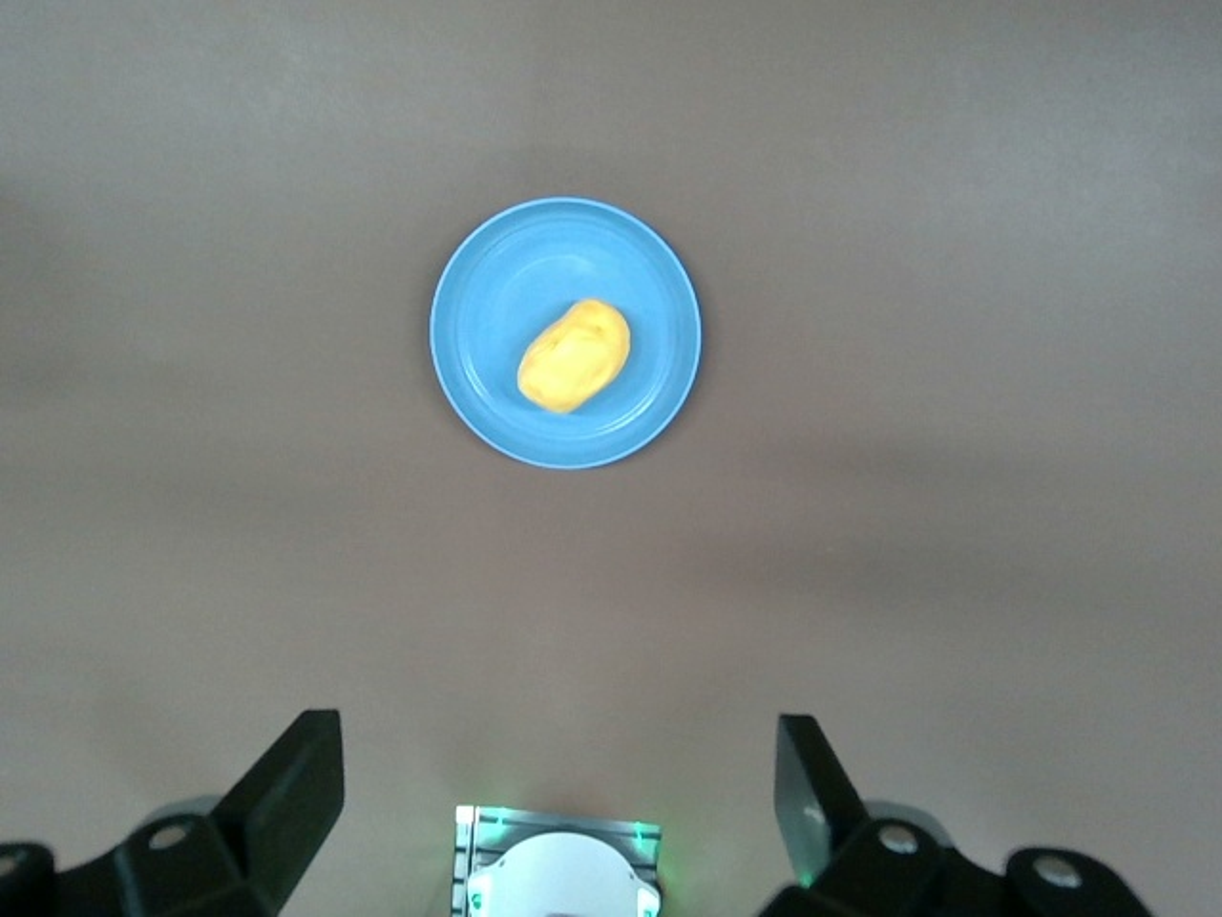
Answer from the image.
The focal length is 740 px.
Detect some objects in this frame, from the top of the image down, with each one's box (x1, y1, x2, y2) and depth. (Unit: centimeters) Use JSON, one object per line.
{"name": "blue plate", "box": [430, 199, 701, 468], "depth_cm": 54.7}
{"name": "yellow potato", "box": [517, 298, 630, 413], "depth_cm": 51.8}

